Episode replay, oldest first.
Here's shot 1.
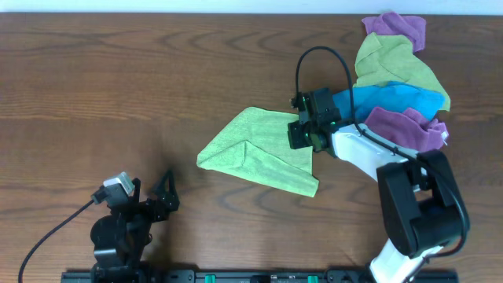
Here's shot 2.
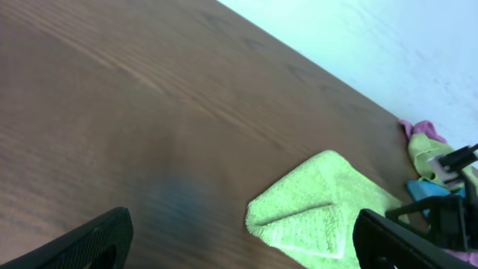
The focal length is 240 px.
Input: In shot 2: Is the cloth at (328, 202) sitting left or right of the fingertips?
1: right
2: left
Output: 1
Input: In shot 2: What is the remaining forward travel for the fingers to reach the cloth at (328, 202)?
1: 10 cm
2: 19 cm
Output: 2
